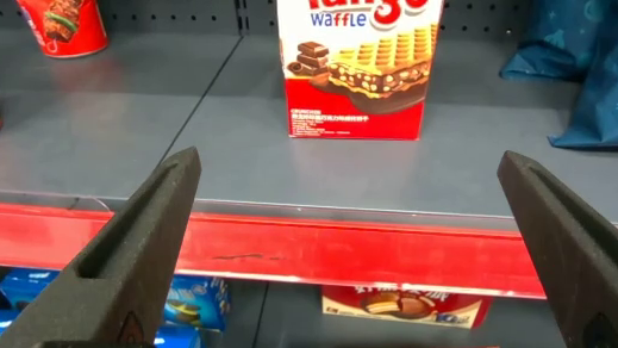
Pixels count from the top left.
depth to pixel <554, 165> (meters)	0.277
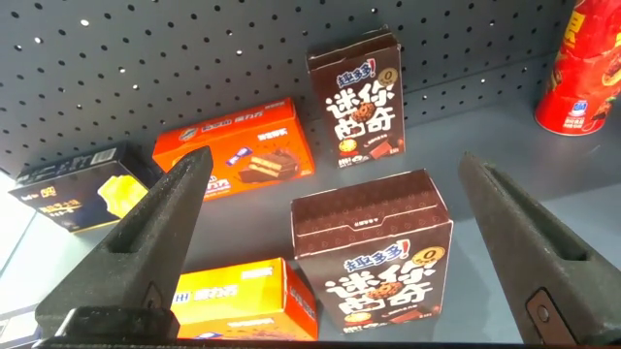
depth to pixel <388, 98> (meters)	0.350
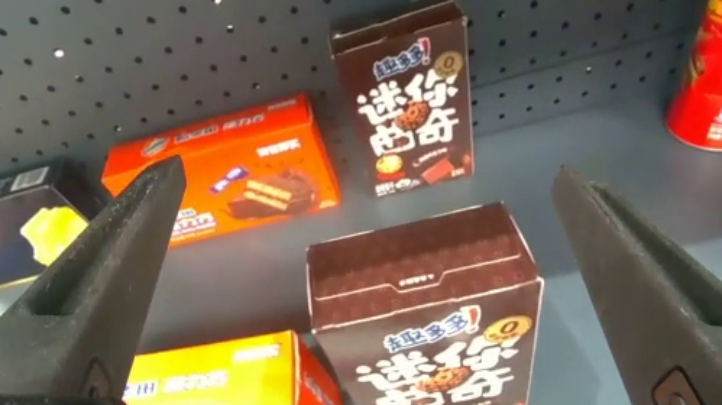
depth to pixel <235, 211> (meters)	0.420
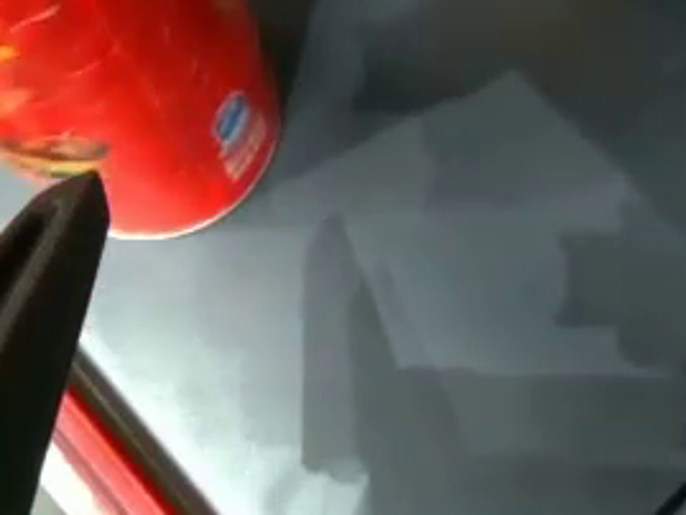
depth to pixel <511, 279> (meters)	0.226
